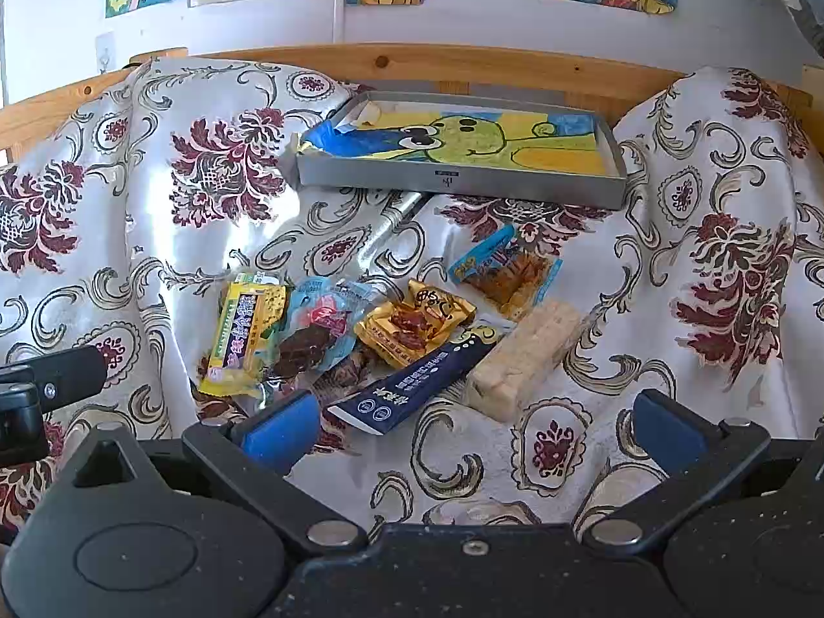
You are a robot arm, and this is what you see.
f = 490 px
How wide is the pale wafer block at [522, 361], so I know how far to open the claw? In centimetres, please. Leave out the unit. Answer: 4.0
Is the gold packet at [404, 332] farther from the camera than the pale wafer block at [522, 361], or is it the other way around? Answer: gold packet
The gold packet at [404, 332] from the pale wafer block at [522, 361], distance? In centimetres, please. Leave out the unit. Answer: 10.7
